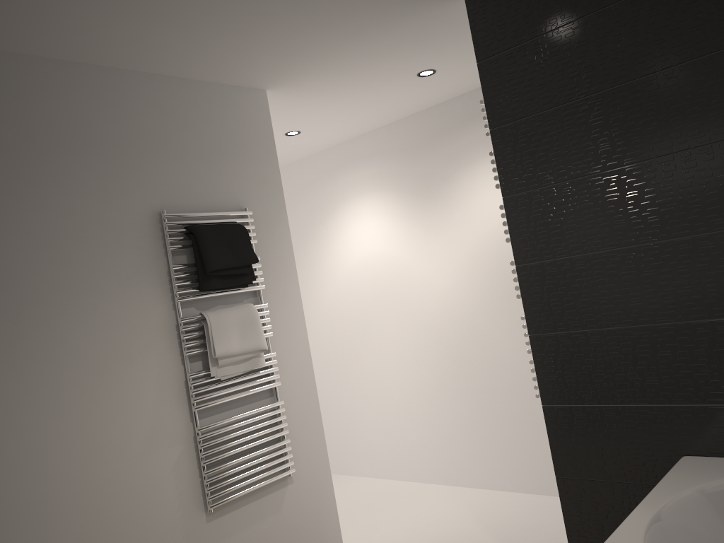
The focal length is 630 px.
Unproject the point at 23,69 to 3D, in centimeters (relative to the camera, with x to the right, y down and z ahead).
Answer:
(-129, -69, 238)

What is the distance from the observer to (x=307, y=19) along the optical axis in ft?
8.29

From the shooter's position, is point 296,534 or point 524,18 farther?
point 296,534

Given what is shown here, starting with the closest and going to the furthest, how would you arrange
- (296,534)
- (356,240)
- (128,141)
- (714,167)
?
(714,167)
(128,141)
(296,534)
(356,240)

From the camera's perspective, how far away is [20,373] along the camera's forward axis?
220 cm

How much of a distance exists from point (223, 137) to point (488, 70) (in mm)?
1289

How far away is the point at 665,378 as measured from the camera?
2.16 meters

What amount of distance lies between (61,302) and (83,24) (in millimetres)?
1019

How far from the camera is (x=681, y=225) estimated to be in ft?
6.84

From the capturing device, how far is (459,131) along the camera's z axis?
4020 mm

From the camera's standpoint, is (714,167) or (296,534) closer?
(714,167)

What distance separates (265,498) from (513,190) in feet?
5.76

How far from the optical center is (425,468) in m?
4.40

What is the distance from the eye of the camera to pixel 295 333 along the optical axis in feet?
10.3

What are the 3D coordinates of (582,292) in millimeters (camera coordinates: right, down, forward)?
(819, 154, 2330)

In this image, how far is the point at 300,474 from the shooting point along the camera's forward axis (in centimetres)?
302

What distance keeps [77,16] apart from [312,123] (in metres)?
1.98

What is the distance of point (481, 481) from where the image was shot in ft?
13.5

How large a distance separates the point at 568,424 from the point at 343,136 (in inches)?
109

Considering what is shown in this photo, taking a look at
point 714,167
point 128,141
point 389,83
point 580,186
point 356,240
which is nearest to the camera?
point 714,167

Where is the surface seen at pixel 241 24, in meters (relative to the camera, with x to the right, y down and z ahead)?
(-0.47, -0.89, 2.47)

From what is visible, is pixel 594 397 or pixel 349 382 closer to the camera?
pixel 594 397

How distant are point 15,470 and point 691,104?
2.57 metres
